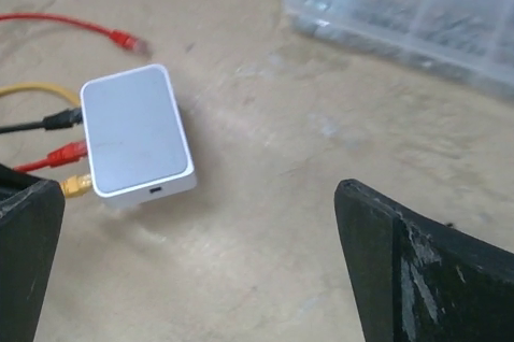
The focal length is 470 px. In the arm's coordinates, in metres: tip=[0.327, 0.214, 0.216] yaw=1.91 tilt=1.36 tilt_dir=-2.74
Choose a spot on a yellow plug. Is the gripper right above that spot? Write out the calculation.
Yellow plug: pixel (79, 184)
Where the gripper would land: (277, 324)
Gap right in the picture ≈ -0.124 m
Gap up in the picture ≈ 0.088 m
Picture right, in the arm's axes = (cos(yaw), sin(yaw)) = (cos(1.91), sin(1.91)) = (-0.333, 0.943)
Picture up, in the arm's axes = (-sin(yaw), cos(yaw)) = (-0.943, -0.333)
Move = gap right × picture right + gap up × picture up = -0.124 × (-0.333, 0.943) + 0.088 × (-0.943, -0.333) = (-0.042, -0.146) m
Goal = tip + move = (0.327, 0.214) + (-0.042, -0.146) = (0.285, 0.068) m
Distance to move = √((-0.042)² + (-0.146)²) = 0.152 m
Lined up (within 0.02 m)? 0.152 ≥ 0.02, so no
